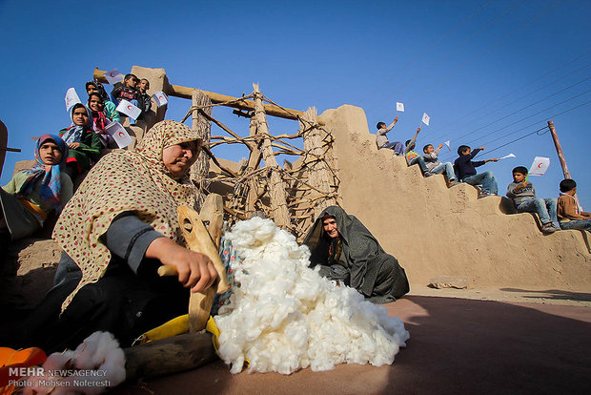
Question: Hey, how wide's the child holding paper at (80, 141), in mm? A rough figure will do.
Answer: 327 millimeters.

Question: Of the child holding paper at (80, 141) and the white cotton pile at (296, 311), which has the smaller depth?
Answer: The white cotton pile.

Question: From where this photo was taken, how far away is the wooden carding tool at (205, 248), in mm? A rough figure will do.
Answer: 1039 millimeters.

Question: how long is the thing, the wooden carding tool at (205, 248)
I need it in mm. A rough figure will do.
Answer: 442 millimeters.

